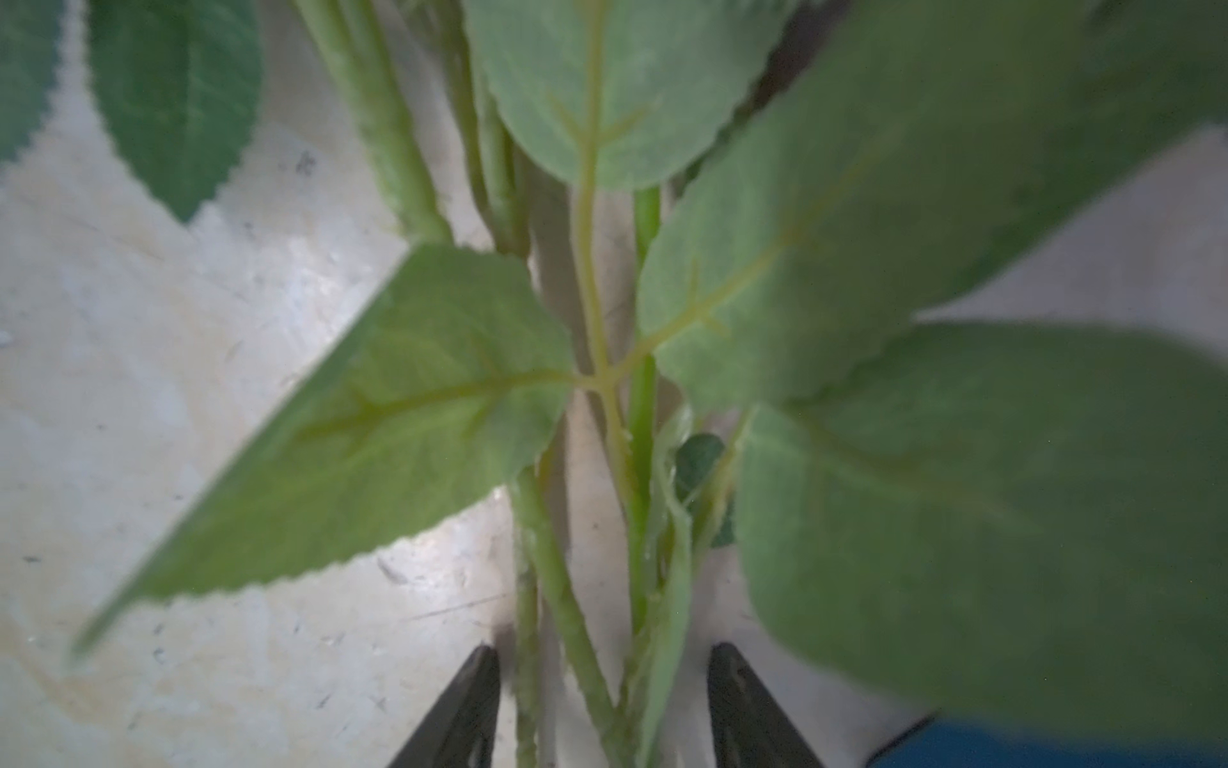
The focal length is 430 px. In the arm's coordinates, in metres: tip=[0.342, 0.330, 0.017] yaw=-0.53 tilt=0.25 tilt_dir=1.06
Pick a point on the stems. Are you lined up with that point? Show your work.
Stems: at (565, 617)
Going straight down, the gripper lands at: (610, 642)
Gap right in the picture ≈ -0.009 m
Gap up in the picture ≈ 0.015 m
Picture right, in the arm's axes = (cos(yaw), sin(yaw)) = (cos(-0.53), sin(-0.53)) = (0.863, -0.506)
Picture up, in the arm's axes = (-sin(yaw), cos(yaw)) = (0.506, 0.863)
Move = gap right · picture right + gap up · picture up = -0.009 · (0.863, -0.506) + 0.015 · (0.506, 0.863) = (0.000, 0.017) m
Goal = tip + move = (0.342, 0.330) + (0.000, 0.017) = (0.342, 0.347) m
Distance to move = √(0.000² + 0.017²) = 0.017 m
Lined up (within 0.02 m)? 0.017 < 0.02, so yes
